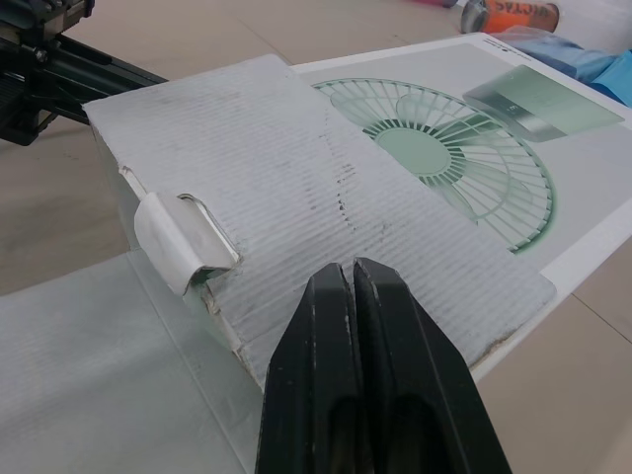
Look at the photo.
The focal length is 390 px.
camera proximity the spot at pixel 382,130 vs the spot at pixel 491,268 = the spot at pixel 491,268
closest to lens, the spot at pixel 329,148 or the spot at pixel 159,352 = the spot at pixel 329,148
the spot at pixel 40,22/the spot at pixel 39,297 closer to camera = the spot at pixel 40,22
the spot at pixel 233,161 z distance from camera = 0.13 m
